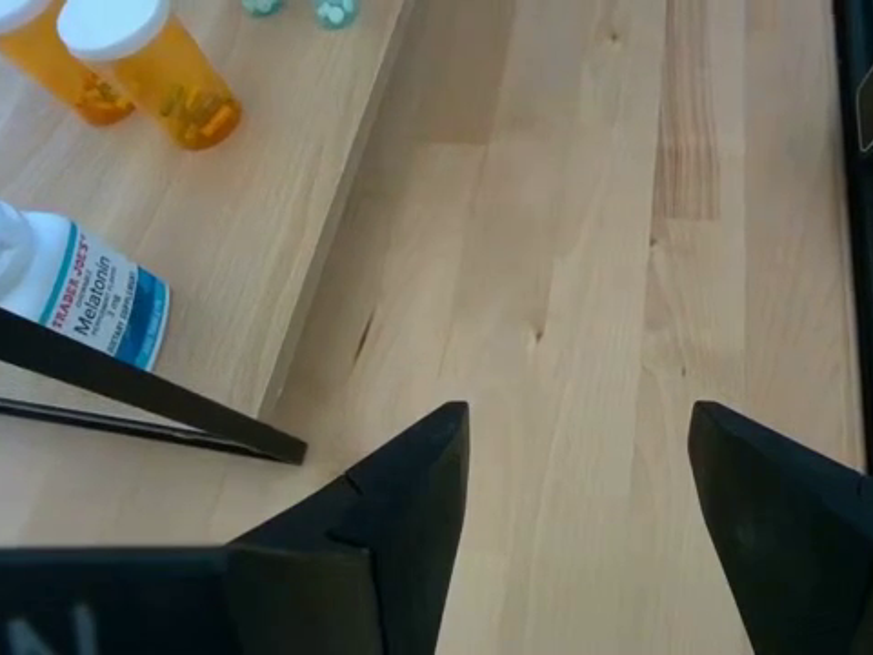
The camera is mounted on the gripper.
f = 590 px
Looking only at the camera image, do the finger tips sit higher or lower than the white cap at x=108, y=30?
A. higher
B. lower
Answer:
B.
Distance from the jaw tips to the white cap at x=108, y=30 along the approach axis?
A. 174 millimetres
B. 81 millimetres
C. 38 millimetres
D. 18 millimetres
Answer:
A.
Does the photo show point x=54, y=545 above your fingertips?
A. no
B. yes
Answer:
A.
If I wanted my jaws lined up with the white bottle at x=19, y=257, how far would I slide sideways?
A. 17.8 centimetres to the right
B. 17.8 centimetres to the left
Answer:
B.
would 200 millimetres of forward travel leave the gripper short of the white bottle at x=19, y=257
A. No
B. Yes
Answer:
A.
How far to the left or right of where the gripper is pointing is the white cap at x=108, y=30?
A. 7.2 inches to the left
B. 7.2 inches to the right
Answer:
A.
